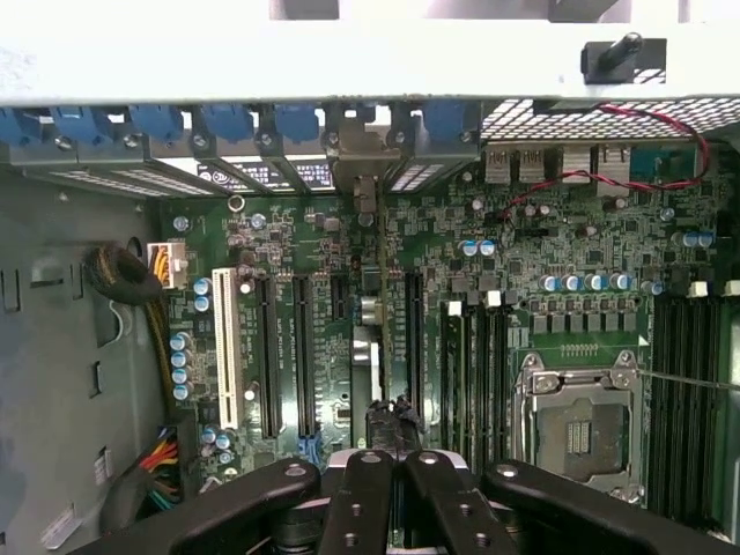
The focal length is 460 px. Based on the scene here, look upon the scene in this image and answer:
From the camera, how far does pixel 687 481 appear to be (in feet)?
0.877

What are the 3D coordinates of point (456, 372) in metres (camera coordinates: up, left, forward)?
(-0.051, -0.049, 0.256)

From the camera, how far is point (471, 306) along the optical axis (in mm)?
241

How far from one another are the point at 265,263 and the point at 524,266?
144 mm

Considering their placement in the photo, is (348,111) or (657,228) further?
(657,228)

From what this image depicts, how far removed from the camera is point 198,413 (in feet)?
0.825

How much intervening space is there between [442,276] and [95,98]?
0.621 ft

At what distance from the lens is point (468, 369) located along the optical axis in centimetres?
25.6

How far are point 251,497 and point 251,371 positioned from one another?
0.548ft

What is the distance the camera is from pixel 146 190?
20.6 cm

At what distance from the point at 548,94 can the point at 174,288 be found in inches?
8.37

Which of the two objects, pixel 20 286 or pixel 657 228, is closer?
pixel 20 286

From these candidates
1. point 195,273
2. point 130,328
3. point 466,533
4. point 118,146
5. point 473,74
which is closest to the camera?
point 466,533

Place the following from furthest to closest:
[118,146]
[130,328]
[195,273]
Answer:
[195,273]
[130,328]
[118,146]

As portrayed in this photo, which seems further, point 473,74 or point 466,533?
point 473,74

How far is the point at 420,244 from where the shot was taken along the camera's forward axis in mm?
252

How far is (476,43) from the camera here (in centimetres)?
9.8

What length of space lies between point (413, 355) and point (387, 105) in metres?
0.149

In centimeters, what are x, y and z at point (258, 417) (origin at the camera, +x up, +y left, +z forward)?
(-7.6, 6.2, 25.5)

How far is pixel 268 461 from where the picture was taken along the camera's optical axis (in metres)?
0.258

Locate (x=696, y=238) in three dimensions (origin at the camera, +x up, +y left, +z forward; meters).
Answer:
(0.025, -0.183, 0.251)

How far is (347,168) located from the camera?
0.160 m

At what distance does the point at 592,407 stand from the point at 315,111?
0.751ft
